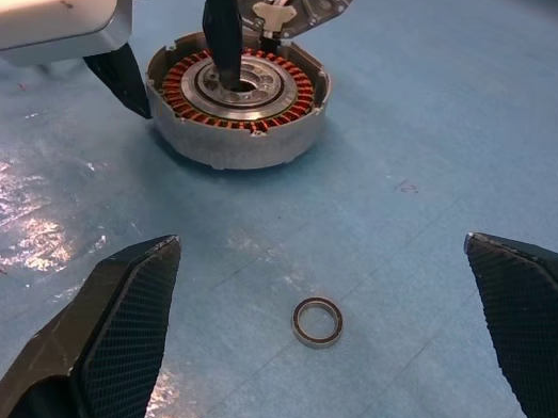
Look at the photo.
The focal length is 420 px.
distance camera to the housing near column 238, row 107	21.7 cm
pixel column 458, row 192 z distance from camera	23.3 cm
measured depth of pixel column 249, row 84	23.1 cm
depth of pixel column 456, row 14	38.3 cm
